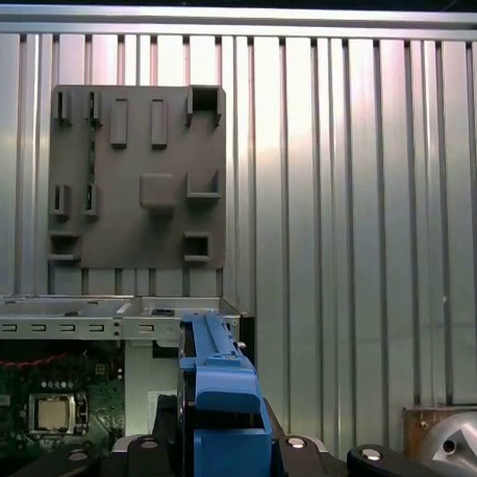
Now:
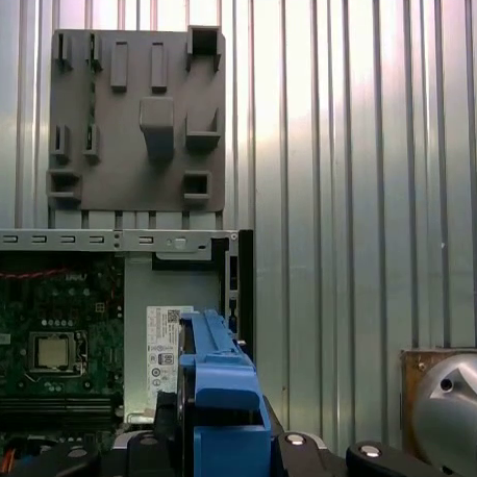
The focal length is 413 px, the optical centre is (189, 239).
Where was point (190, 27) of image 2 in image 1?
[190, 86]
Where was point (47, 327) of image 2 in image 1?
[47, 389]
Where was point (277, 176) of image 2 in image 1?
[278, 232]
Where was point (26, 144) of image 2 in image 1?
[25, 199]
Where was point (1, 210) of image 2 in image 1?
[0, 268]
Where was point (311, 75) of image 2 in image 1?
[313, 129]
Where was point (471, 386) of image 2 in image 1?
[474, 451]
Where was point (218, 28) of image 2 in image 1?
[218, 87]
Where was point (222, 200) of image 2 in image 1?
[222, 256]
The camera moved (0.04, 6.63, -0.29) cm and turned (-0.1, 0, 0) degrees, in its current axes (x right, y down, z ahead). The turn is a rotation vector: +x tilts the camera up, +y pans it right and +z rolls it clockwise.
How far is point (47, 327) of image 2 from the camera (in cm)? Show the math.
In image 1: (47, 389)
Lens distortion: small
Without the rotation = (47, 389) rotated by (0.1, 0, 0) degrees = (47, 388)
Parallax in y = 388 - 327 = 61 px
Pixels from centre = 388 - 239 = 149 px
Depth = (focal length * move down - pixels from centre * move ahead) / parallax = (413 * 6.63 - 149 * (-0.29)) / 61 = (2738.19 - (-43.21)) / 61 = 2781.4 / 61 = 45.6 cm
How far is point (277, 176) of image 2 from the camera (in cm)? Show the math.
In image 1: (278, 232)
Lens distortion: small
Without the rotation = (278, 232) rotated by (0.1, 0, 0) degrees = (278, 231)
Parallax in y = 231 - 176 = 55 px
Pixels from centre = 231 - 239 = -8 px
Depth = (focal length * move down - pixels from centre * move ahead) / parallax = (413 * 6.63 - (-8) * (-0.29)) / 55 = (2738.19 - 2.32) / 55 = 2735.87 / 55 = 49.7 cm
